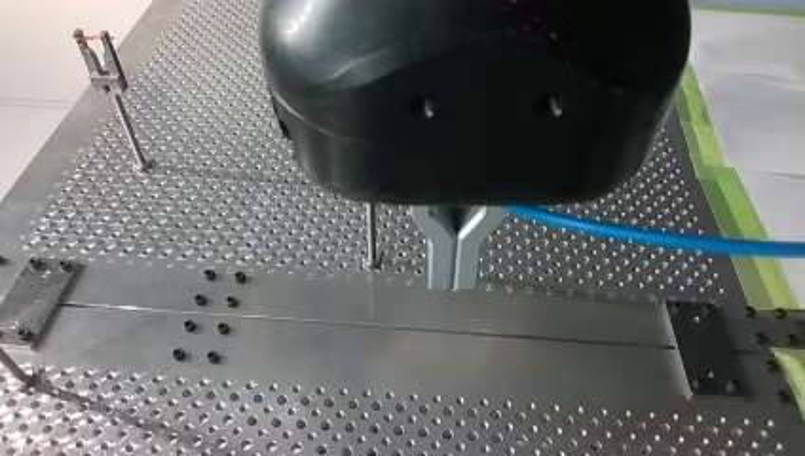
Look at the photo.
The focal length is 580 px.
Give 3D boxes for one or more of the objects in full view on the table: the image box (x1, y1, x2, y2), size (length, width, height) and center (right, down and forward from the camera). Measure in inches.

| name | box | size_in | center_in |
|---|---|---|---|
| thin metal post | [365, 203, 380, 268] | [1.1, 0.5, 2.2] | [-1.2, 0.4, 22.8] |

